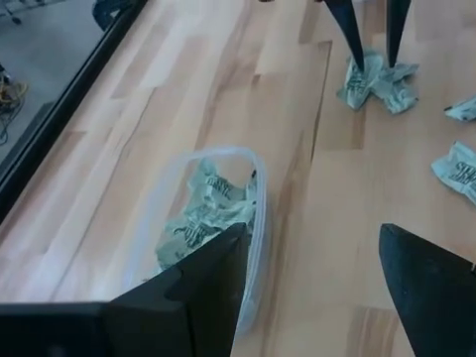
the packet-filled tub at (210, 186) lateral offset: Left: 0.068 meters
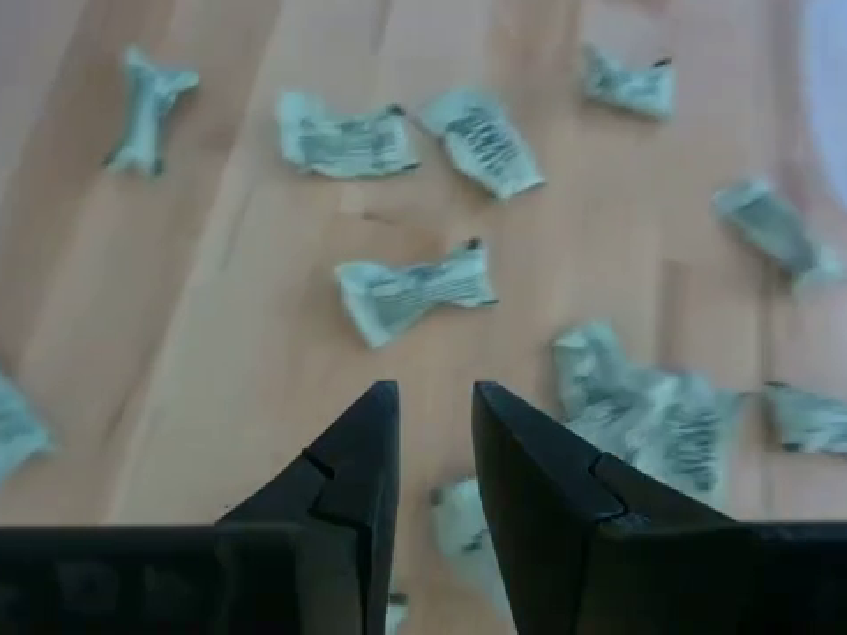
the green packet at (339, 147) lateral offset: Left: 0.031 meters
